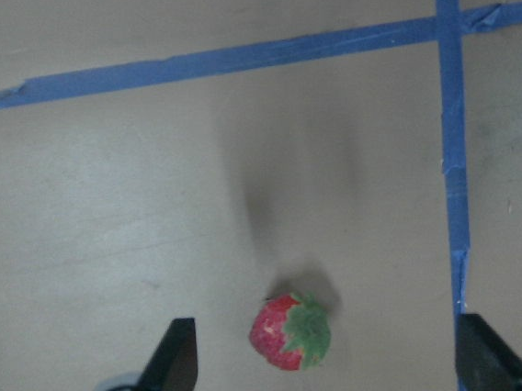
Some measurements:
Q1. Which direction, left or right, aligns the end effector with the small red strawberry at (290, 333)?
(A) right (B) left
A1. B

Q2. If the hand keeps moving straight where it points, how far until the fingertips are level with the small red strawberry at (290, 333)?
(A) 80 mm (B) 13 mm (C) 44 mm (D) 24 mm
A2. B

